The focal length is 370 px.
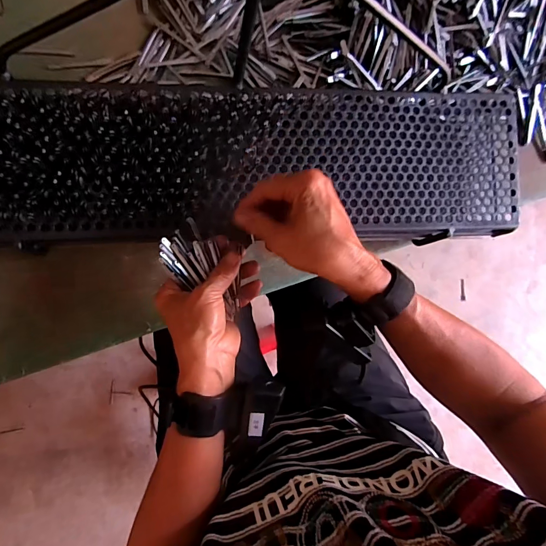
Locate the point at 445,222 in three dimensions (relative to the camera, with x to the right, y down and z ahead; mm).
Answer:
(180, -50, 412)

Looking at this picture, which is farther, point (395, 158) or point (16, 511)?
point (16, 511)

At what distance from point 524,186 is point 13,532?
1304mm

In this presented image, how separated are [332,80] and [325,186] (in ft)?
0.744

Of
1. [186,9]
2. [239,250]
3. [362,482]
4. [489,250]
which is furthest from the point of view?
[489,250]

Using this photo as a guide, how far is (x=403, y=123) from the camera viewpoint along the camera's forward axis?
0.418 meters

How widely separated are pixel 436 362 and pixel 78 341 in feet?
1.197

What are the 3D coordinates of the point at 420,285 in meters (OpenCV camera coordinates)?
(0.436, 0.046, 1.139)

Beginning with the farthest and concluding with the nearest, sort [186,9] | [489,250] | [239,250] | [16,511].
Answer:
[489,250], [16,511], [186,9], [239,250]

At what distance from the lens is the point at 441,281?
115.0 cm

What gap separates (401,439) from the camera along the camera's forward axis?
0.411 m

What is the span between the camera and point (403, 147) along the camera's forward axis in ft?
1.360

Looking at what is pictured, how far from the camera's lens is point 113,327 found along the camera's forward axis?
1.302ft

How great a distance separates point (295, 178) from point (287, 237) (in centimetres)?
4.6

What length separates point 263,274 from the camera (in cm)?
44.4

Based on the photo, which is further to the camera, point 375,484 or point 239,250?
point 239,250

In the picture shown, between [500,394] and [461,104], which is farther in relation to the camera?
[461,104]

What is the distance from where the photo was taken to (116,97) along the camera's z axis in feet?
1.140

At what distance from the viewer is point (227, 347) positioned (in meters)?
0.312

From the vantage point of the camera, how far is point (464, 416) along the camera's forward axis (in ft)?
1.168

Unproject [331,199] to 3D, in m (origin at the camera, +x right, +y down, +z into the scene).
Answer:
(0.044, -0.055, 0.300)

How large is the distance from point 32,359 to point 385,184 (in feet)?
1.379

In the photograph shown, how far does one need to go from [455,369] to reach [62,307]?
398mm
